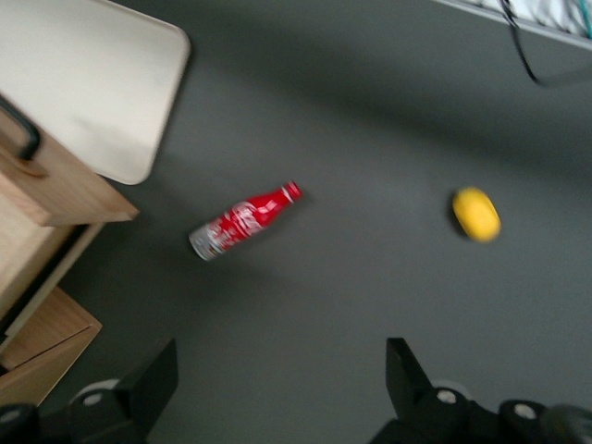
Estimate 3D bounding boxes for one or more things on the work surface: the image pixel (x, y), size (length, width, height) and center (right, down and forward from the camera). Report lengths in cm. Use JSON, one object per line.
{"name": "yellow lemon", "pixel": [475, 213], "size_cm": [8.8, 5.3, 4.1], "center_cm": [28.0, -1.1, 55.6]}
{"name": "red bottle", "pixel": [248, 217], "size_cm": [19.0, 5.3, 4.8], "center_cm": [-7.8, -0.5, 57.9]}

